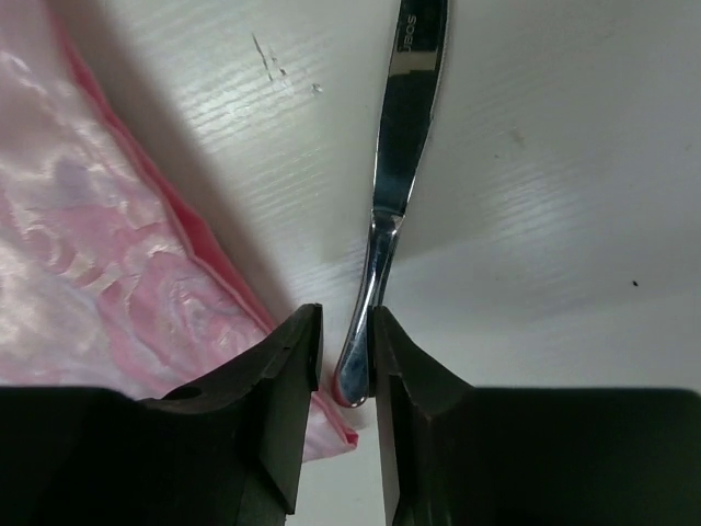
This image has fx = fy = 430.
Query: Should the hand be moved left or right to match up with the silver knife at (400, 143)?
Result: right
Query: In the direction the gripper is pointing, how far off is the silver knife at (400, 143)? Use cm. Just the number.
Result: 3.5
